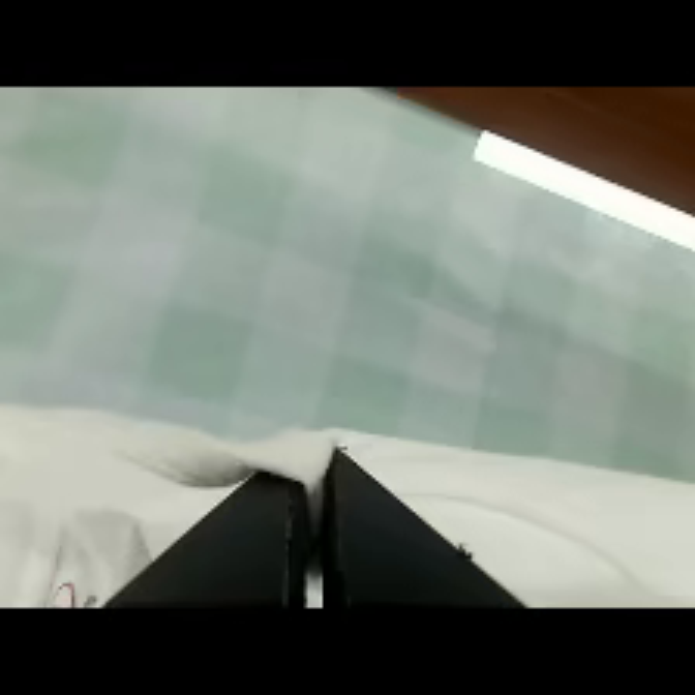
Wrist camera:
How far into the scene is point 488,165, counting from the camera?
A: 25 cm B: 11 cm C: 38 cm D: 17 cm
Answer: C
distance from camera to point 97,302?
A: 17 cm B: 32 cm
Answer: B
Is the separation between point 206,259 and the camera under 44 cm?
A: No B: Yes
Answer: B
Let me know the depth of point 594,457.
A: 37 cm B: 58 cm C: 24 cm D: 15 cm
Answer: A
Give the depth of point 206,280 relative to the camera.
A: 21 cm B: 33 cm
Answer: B
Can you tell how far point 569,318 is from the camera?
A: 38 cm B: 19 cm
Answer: A
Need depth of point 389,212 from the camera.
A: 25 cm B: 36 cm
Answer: B
